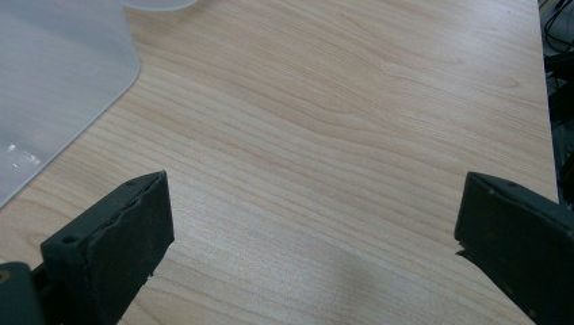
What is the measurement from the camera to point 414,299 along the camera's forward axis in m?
0.128

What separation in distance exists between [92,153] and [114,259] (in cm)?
10.3

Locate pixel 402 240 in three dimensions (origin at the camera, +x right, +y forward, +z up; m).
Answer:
(0.056, 0.141, -0.038)

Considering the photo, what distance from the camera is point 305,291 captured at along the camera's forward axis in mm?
124

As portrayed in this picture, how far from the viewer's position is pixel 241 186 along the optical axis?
14.5 centimetres

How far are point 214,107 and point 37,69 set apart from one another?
0.100 meters

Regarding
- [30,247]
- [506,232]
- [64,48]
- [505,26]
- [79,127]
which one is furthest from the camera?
[505,26]

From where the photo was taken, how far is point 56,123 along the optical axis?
147 mm

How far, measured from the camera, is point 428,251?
5.53 inches

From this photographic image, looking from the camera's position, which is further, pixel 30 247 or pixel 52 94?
pixel 52 94

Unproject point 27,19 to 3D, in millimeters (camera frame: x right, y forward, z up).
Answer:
(-158, 179, 87)

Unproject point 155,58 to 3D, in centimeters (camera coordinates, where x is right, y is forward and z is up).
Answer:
(-8.1, 18.1, 6.4)

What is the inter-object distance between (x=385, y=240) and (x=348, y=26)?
0.166 metres

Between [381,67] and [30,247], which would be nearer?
[30,247]

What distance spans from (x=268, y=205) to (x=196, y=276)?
0.044m

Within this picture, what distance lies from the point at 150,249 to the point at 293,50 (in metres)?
0.165

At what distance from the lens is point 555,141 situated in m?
1.158

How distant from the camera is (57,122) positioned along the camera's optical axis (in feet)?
0.485

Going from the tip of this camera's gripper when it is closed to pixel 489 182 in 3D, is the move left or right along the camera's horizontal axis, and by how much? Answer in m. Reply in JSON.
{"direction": "right", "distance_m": 0.046}

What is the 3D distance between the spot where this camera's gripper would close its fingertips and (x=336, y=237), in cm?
4.1

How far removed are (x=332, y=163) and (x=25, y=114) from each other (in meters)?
0.159

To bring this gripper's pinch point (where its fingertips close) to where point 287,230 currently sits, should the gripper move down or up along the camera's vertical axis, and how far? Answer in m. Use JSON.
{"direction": "down", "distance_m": 0.025}

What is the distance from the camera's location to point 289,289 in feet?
0.405

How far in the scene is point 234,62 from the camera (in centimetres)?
18.9

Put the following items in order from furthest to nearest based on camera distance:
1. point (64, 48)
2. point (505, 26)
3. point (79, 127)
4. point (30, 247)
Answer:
point (505, 26), point (64, 48), point (79, 127), point (30, 247)

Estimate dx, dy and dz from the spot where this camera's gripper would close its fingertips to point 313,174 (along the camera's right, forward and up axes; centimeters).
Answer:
(0.5, 4.2, 0.0)

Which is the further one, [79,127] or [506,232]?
[79,127]
